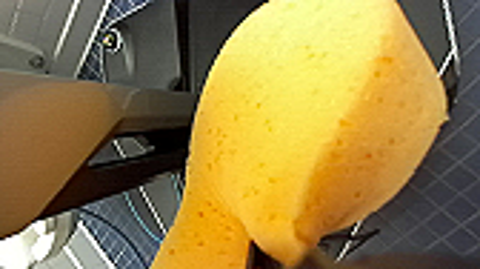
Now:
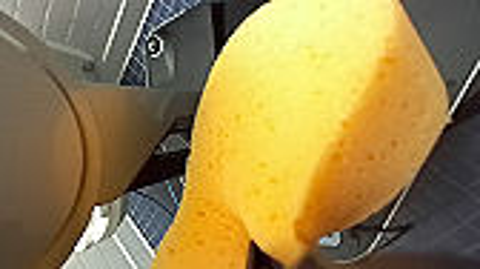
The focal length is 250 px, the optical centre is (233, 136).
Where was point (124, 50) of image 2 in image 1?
[81, 45]
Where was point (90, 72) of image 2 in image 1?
[39, 68]
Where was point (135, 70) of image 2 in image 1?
[92, 67]
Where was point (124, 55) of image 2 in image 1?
[81, 51]
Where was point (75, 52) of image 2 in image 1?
[21, 45]
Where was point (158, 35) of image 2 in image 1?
[117, 29]
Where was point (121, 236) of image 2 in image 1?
[73, 248]
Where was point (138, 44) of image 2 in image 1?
[97, 39]
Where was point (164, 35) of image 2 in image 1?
[123, 29]
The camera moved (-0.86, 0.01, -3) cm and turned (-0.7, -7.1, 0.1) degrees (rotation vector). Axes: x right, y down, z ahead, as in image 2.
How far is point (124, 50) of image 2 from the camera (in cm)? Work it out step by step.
Match in image 1: (81, 45)
Lens distortion: small
Corrected for the turn = (81, 45) rotated by (0.7, 7.1, -0.1) degrees = (120, 48)
Parallax in x = 120 − 124 = -4 px, too small to triangulate
Estimated depth ≈ 111.5 cm
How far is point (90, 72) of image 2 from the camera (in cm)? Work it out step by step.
Match in image 1: (39, 68)
Lens distortion: small
Corrected for the turn = (39, 68) rotated by (0.7, 7.1, -0.1) degrees = (84, 71)
Parallax in x = 84 − 90 = -6 px, too small to triangulate
Estimated depth ≈ 103.2 cm
